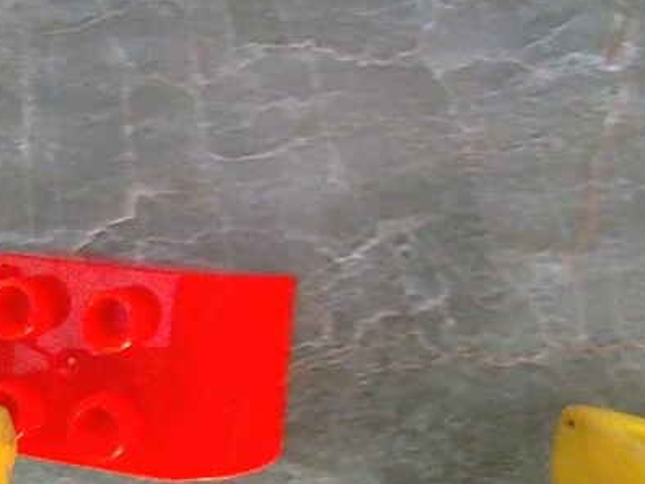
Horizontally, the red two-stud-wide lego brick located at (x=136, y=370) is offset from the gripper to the left.
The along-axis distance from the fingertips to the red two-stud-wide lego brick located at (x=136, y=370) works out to 0.6 centimetres.
